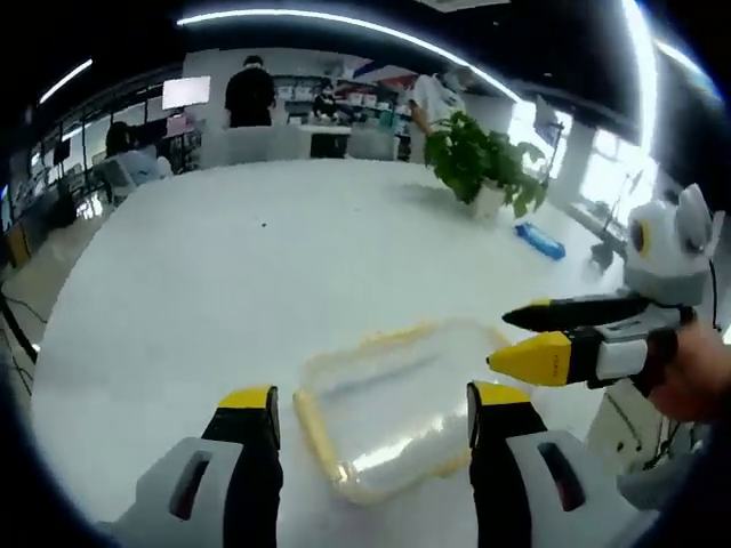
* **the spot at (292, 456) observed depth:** 0.15 m
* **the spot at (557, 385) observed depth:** 0.10 m
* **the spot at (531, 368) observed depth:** 0.11 m
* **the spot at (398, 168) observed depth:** 1.04 m
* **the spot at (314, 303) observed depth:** 0.30 m
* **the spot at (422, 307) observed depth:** 0.33 m
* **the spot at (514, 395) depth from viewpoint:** 0.08 m
